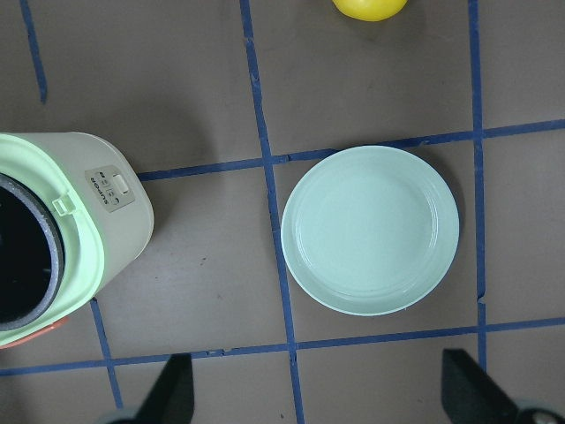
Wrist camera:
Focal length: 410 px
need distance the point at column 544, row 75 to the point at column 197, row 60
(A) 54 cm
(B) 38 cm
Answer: (B) 38 cm
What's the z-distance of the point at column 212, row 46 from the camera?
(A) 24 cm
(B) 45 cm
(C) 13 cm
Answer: (B) 45 cm
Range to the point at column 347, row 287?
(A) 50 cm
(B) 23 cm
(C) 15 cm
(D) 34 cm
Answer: (A) 50 cm
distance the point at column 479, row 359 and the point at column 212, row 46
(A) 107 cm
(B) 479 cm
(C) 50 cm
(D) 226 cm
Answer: (C) 50 cm
